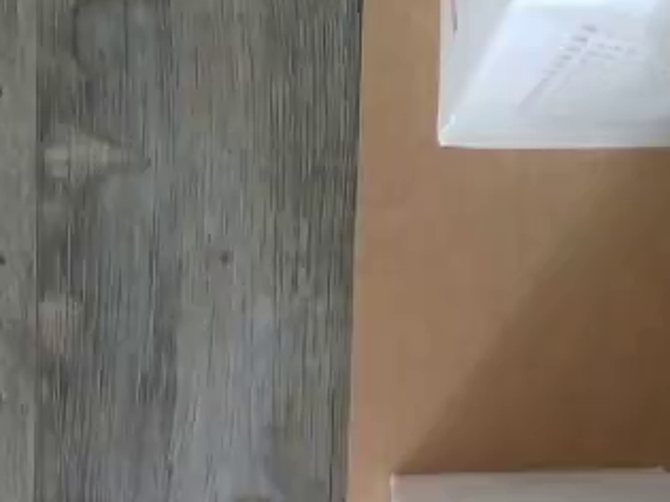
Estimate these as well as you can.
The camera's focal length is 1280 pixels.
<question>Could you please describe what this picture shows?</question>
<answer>The picture shows a grey wood-grain surface on the left beside a flat brown surface on the right, with a white, translucent-looking object at the top right and a pale edge at the bottom right.</answer>
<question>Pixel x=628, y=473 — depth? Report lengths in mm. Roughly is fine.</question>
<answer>~290 millimeters</answer>
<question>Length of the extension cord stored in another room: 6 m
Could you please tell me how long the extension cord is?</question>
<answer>The extension cord is 6 m long.</answer>
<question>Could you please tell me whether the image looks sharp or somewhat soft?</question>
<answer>The image looks somewhat soft and slightly blurry.</answer>
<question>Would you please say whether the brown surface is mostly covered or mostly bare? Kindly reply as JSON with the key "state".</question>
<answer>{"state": "mostly bare"}</answer>
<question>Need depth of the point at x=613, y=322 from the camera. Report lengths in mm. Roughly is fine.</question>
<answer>~303 millimeters</answer>
